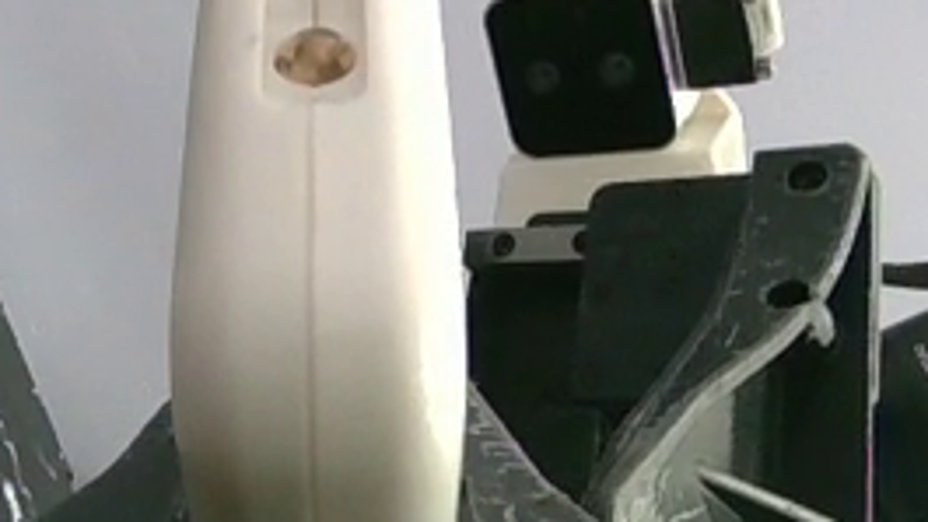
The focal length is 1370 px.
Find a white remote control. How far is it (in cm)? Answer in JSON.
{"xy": [320, 243], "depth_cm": 7.6}
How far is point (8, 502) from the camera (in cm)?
65.6
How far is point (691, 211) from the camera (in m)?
0.285
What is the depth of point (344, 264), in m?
0.075
